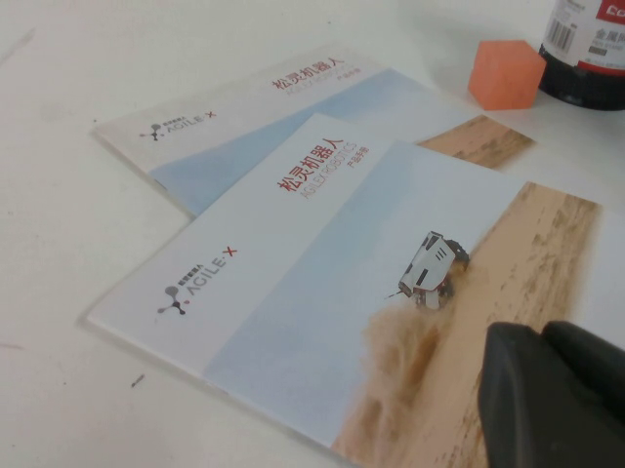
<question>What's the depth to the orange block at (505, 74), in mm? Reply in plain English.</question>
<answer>The distance between the lens and the orange block at (505, 74) is 397mm.</answer>
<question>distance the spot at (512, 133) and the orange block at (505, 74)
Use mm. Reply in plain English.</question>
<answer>The vector from the spot at (512, 133) to the orange block at (505, 74) has a length of 41mm.</answer>
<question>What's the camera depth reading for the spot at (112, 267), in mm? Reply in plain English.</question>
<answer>In this image, the depth of the spot at (112, 267) is roughly 289mm.</answer>
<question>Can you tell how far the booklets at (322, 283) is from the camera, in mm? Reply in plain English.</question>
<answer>The distance between the lens and the booklets at (322, 283) is 281mm.</answer>
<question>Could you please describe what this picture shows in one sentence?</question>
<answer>Two overlapping AgileX Robotics booklets lie on a white surface, with a reddish-orange block and a labelled dark container behind them and a dark gripper part at the lower right.</answer>
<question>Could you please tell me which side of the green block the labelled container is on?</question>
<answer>The block is actually reddish-orange rather than green, and the container is to its right.</answer>
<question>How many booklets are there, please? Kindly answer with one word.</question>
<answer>Two</answer>
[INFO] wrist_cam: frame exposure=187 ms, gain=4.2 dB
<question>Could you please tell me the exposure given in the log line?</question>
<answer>187 ms</answer>
